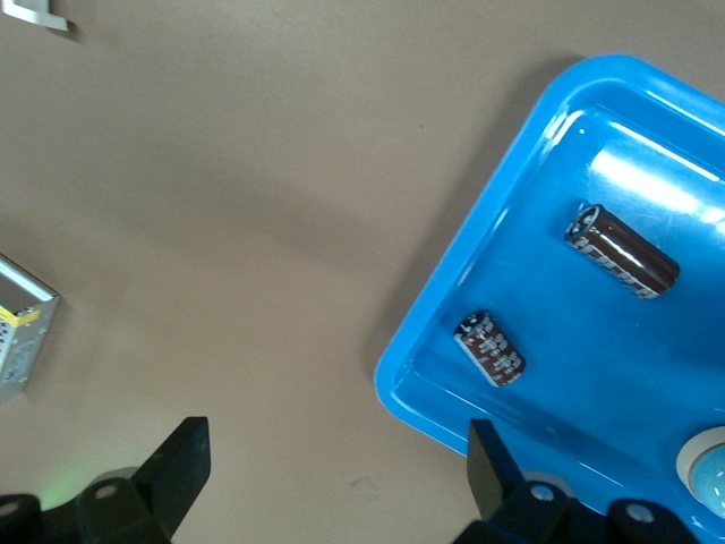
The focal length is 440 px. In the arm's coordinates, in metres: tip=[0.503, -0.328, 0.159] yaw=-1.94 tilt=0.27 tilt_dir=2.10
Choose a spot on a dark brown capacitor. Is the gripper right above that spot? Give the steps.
Dark brown capacitor: at (597, 235)
Where the gripper would land: (389, 294)
Error right in the picture: about 0.128 m
Error up in the picture: about 0.053 m
Picture right, in the arm's axes = (cos(yaw), sin(yaw)) = (cos(-1.94), sin(-1.94)) = (-0.361, -0.933)
Picture up, in the arm's axes = (-sin(yaw), cos(yaw)) = (0.933, -0.361)
Move = error right * picture right + error up * picture up = 0.128 * (-0.361, -0.933) + 0.053 * (0.933, -0.361) = (0.003, -0.139) m
New position = tip + move = (0.503, -0.328) + (0.003, -0.139) = (0.506, -0.467) m
Distance to move = sqrt(0.003^2 + (-0.139)^2) = 0.139 m
Lined up (within 0.02 m)? 0.139 >= 0.02, so no
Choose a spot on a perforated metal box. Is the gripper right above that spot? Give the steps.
Perforated metal box: at (28, 303)
Where the gripper would land: (389, 294)
Error right in the picture: about -0.297 m
Error up in the picture: about -0.012 m
Picture right, in the arm's axes = (cos(yaw), sin(yaw)) = (cos(-1.94), sin(-1.94)) = (-0.361, -0.933)
Picture up, in the arm's axes = (-sin(yaw), cos(yaw)) = (0.933, -0.361)
Move = error right * picture right + error up * picture up = -0.297 * (-0.361, -0.933) + (-0.012) * (0.933, -0.361) = (0.096, 0.281) m
New position = tip + move = (0.503, -0.328) + (0.096, 0.281) = (0.599, -0.047) m
Distance to move = sqrt(0.096^2 + 0.281^2) = 0.297 m
Lined up (within 0.02 m)? 0.297 >= 0.02, so no
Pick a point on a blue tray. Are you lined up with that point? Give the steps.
Blue tray: at (620, 384)
Where the gripper would land: (389, 294)
Error right in the picture: about 0.167 m
Error up in the picture: about -0.062 m
Picture right, in the arm's axes = (cos(yaw), sin(yaw)) = (cos(-1.94), sin(-1.94)) = (-0.361, -0.933)
Picture up, in the arm's axes = (-sin(yaw), cos(yaw)) = (0.933, -0.361)
Move = error right * picture right + error up * picture up = 0.167 * (-0.361, -0.933) + (-0.062) * (0.933, -0.361) = (-0.118, -0.133) m
New position = tip + move = (0.503, -0.328) + (-0.118, -0.133) = (0.385, -0.461) m
Distance to move = sqrt((-0.118)^2 + (-0.133)^2) = 0.178 m
Lined up (within 0.02 m)? 0.178 >= 0.02, so no
